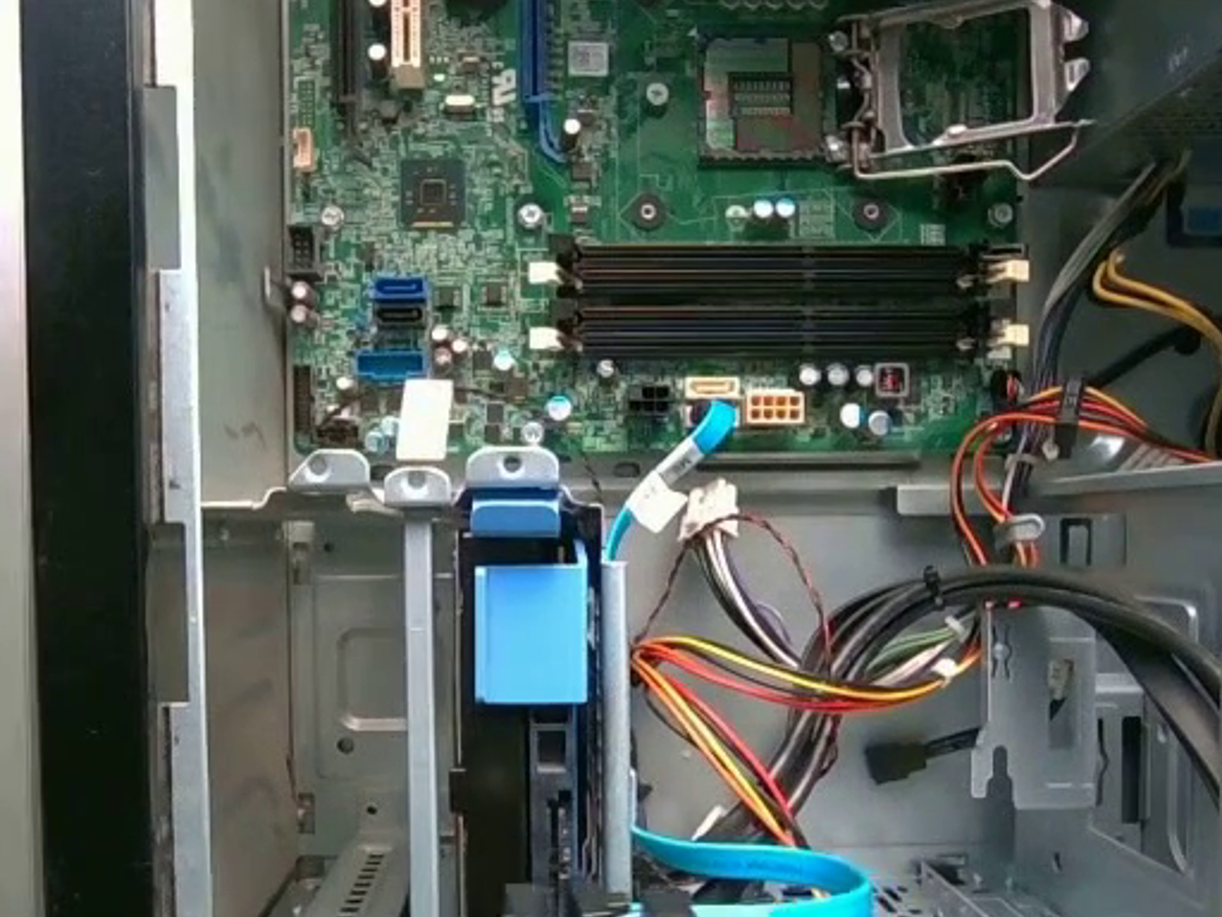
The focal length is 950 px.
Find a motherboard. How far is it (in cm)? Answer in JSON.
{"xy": [583, 204], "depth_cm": 31.3}
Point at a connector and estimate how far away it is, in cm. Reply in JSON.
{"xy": [769, 407], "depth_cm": 31.0}
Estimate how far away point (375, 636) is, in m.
0.333
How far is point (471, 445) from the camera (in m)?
0.316
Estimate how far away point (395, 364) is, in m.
0.313
